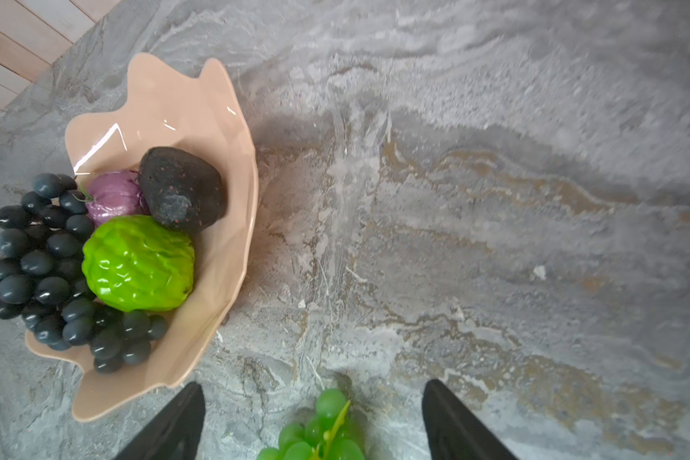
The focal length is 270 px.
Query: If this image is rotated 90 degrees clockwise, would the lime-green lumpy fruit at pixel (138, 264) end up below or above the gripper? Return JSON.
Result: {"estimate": "above"}
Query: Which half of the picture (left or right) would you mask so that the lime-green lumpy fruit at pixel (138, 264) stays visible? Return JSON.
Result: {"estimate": "right"}
